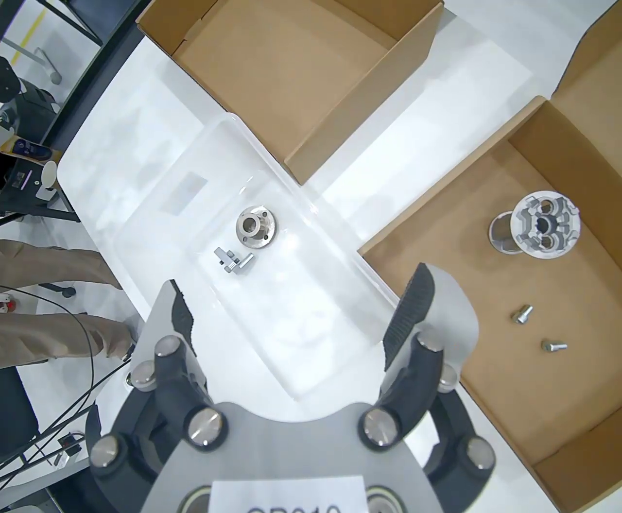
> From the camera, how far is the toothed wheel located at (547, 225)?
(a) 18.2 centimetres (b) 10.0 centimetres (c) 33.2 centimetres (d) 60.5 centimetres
a
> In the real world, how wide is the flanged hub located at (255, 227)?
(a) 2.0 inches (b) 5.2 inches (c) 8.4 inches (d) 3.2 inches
a
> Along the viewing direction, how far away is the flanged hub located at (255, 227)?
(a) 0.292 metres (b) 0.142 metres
a
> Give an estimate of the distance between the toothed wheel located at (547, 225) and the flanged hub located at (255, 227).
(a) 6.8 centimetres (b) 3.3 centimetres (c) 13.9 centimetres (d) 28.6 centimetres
d
